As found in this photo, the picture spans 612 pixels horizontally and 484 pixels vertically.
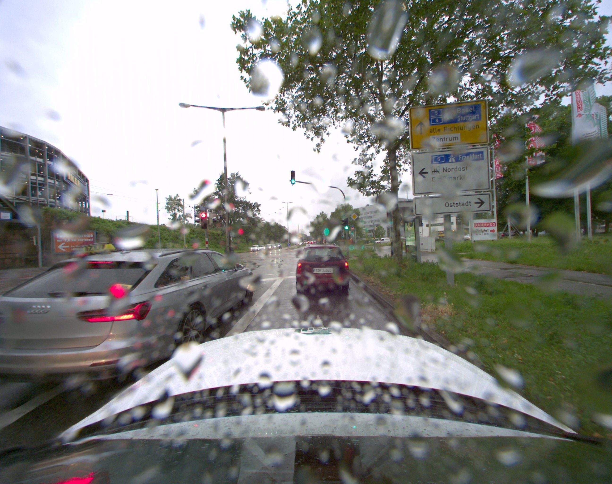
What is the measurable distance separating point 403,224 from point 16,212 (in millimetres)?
41121

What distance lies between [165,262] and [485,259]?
15.0 m

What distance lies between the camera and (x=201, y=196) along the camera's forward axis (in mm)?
61192

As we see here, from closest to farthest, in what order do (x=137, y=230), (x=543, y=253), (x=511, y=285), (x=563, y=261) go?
(x=511, y=285) → (x=563, y=261) → (x=543, y=253) → (x=137, y=230)

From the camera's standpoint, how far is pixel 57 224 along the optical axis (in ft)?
92.0

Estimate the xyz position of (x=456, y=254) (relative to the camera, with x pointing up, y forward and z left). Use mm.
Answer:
(-918, 15620, -9939)

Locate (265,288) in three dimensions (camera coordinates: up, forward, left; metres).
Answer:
(-1.56, 7.56, 1.50)

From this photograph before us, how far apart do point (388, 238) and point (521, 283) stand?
3597 mm

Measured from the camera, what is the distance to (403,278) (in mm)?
7524

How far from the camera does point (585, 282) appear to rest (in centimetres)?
647

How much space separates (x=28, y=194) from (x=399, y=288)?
8301 cm

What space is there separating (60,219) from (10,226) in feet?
16.0

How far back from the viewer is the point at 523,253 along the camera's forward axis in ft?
40.8

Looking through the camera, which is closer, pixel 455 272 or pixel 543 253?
pixel 455 272

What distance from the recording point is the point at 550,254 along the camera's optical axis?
10.8 m

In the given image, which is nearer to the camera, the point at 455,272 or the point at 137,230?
the point at 455,272

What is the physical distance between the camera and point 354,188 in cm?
1024

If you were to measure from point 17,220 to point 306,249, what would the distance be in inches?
1523

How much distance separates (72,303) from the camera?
7.37 feet

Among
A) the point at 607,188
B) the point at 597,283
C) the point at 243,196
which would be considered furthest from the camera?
the point at 243,196

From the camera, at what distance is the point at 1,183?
48891 mm

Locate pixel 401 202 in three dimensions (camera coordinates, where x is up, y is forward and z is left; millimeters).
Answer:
(1040, 6397, -2550)

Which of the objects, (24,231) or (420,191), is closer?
(420,191)
